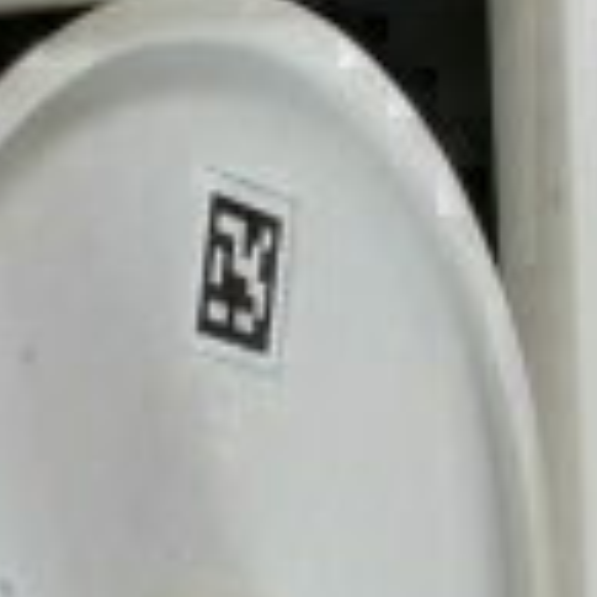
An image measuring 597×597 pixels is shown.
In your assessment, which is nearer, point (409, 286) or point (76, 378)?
point (76, 378)

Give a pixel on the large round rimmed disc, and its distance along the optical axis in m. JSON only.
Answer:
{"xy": [89, 378], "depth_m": 0.223}

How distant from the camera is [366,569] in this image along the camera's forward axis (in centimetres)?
25.8

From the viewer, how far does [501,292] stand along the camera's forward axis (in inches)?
10.94

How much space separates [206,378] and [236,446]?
0.01 meters

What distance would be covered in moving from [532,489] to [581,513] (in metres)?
0.01

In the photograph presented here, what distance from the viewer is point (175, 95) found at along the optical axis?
0.753 ft

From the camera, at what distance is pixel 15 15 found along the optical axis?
0.22 m

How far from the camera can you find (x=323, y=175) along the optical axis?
0.25m

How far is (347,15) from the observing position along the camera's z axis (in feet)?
0.84

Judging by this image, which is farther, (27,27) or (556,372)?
(556,372)

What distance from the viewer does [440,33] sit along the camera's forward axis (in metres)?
0.27

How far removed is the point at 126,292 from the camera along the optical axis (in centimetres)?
22.6

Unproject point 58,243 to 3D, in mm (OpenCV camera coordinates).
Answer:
(-55, -7, 218)

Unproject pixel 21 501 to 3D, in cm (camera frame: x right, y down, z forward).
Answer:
(-6.3, 2.6, 21.6)

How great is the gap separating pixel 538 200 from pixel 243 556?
0.310 feet

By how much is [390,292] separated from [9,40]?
0.343 ft
